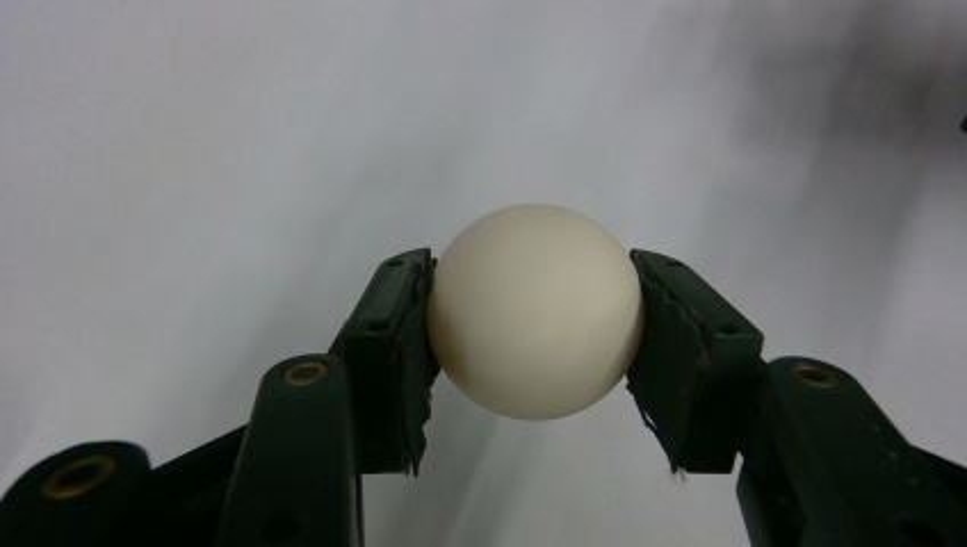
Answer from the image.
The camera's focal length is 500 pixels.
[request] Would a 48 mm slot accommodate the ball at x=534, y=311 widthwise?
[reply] yes
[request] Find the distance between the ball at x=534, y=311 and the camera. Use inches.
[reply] around 2.8 in
